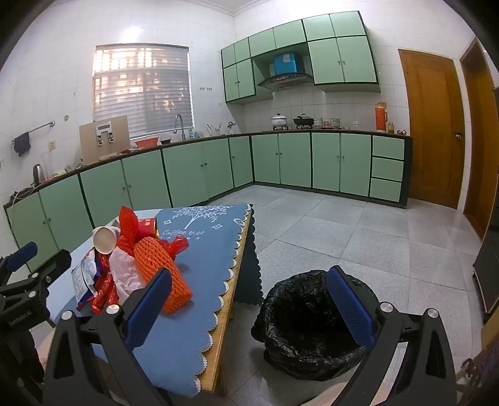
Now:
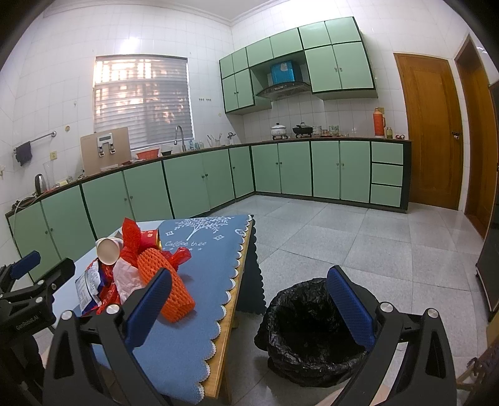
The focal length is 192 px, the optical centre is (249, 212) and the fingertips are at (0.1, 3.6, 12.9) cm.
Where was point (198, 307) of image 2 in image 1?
[195, 297]
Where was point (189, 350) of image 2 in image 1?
[186, 342]
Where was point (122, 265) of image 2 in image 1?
[118, 255]
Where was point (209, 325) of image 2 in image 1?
[206, 317]
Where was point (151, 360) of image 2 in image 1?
[146, 353]
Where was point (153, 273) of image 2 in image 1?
[150, 263]
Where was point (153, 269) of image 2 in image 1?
[150, 258]
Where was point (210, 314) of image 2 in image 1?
[207, 305]
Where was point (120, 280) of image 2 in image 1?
[116, 270]
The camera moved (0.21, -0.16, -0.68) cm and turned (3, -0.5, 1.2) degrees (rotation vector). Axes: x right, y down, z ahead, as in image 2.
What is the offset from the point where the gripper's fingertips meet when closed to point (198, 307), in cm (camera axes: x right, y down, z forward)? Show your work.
Same point in image 1: (195, 297)
Lens distortion: too large to triangulate
Depth ≈ 28.5 cm
Right of the camera ≈ -8.6 cm
Down from the camera ≈ 15.8 cm
Offset = (right, down, depth) - fingertips = (-8.6, 15.8, 28.5) - (0.1, 3.6, 12.9) = (-8.7, 12.2, 15.6) cm
Would the fingertips close on that exact spot? no
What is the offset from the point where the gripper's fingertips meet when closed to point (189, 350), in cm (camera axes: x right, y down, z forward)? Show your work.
Same point in image 1: (186, 342)
Lens distortion: too large to triangulate
Depth ≈ 20.0 cm
Right of the camera ≈ -8.1 cm
Down from the camera ≈ 18.7 cm
Offset = (right, down, depth) - fingertips = (-8.1, 18.7, 20.0) - (0.1, 3.6, 12.9) = (-8.2, 15.1, 7.1) cm
Would the fingertips close on that exact spot? no
